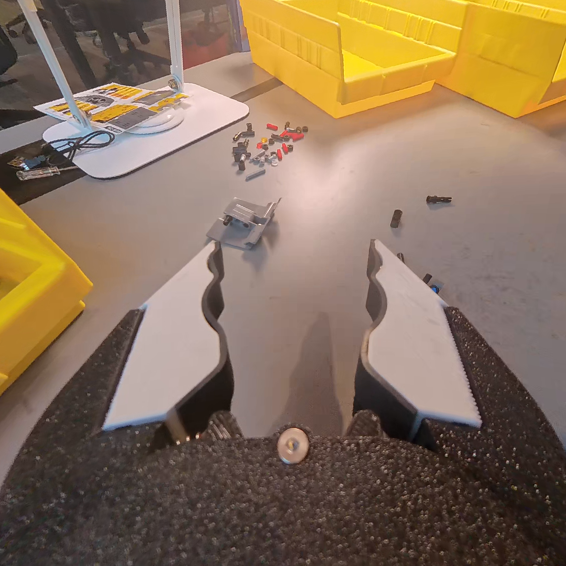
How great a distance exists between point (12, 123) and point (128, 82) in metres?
0.661

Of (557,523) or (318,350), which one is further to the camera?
(318,350)

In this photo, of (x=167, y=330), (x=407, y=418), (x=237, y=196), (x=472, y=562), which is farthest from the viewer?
(x=237, y=196)

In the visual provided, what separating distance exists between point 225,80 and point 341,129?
24.2cm

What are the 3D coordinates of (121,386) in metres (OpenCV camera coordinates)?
(-0.038, 0.024, 0.070)

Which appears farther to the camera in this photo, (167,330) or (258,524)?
(167,330)

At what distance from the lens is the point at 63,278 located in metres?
0.171

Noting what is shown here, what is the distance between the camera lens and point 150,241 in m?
0.251

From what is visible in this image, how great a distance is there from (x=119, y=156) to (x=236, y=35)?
1.296 feet

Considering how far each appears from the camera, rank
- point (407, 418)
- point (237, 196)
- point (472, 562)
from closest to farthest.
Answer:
point (472, 562) → point (407, 418) → point (237, 196)

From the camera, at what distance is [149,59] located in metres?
2.064

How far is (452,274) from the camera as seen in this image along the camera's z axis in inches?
8.46

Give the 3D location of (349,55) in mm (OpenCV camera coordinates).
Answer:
(130, -438, 504)

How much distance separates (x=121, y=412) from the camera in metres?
0.065

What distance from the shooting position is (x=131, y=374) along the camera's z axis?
7.3 centimetres

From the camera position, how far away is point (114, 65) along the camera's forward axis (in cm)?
152.8

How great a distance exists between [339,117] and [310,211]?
0.640 feet

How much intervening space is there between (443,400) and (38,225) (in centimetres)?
34.2

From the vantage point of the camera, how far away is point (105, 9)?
133.8 centimetres

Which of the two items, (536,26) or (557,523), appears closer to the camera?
(557,523)

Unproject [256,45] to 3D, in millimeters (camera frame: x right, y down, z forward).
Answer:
(-43, -407, 457)

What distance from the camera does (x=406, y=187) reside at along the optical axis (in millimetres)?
281

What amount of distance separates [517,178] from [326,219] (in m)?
0.224
